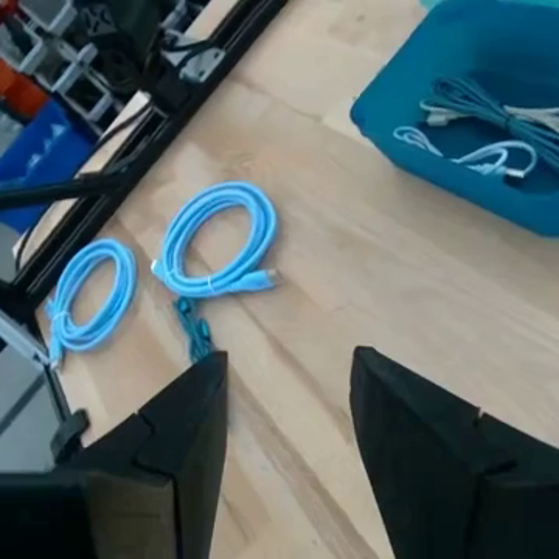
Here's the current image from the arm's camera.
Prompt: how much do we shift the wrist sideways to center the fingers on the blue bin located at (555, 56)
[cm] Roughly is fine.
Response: My estimate is 22 cm right.

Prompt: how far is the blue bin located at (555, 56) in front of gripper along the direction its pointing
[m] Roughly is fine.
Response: 0.30 m along the approach axis.

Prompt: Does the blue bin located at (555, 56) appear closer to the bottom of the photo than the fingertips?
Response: No.

